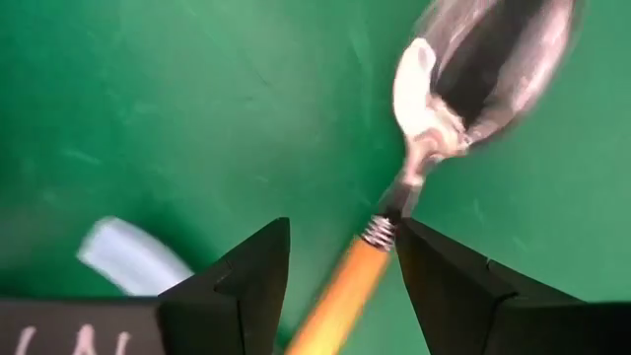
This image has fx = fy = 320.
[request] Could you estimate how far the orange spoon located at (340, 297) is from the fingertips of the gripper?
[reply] I estimate 2.3 centimetres.
